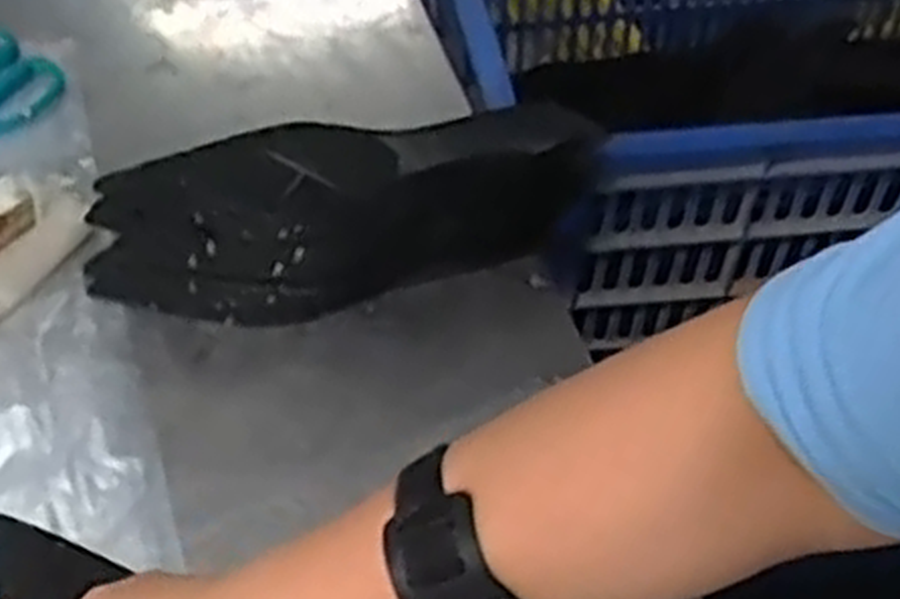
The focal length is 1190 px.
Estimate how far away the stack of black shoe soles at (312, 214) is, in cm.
61.6
